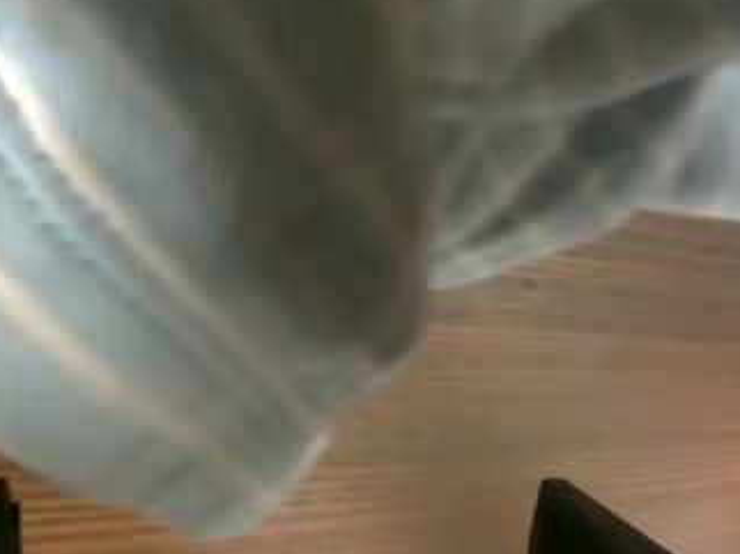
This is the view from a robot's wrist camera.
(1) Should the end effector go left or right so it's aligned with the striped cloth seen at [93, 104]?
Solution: Left.
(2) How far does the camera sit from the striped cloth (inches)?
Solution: 2.3 inches.
